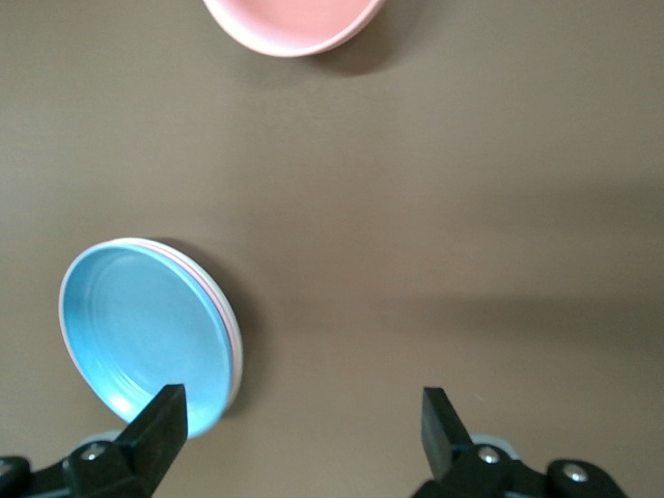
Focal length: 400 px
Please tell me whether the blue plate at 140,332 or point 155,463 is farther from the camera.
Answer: the blue plate at 140,332
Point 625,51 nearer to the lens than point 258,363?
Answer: yes
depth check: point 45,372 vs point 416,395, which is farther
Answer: point 45,372
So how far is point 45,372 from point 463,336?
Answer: 49.7cm
